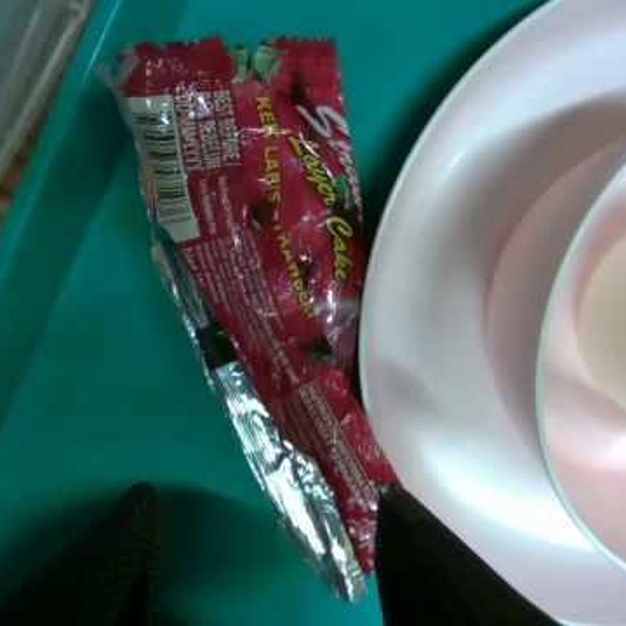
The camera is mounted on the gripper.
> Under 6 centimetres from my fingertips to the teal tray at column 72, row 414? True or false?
false
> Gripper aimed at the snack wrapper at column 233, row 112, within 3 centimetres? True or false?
false
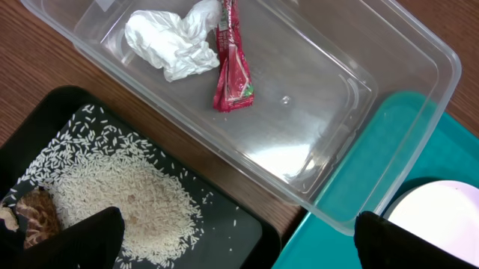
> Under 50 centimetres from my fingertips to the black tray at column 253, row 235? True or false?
true
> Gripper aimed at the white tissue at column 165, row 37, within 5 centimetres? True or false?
false
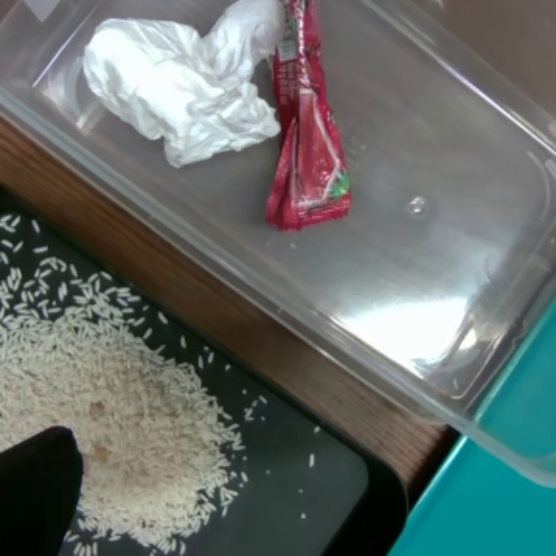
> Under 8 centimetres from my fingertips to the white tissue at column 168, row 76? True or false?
false
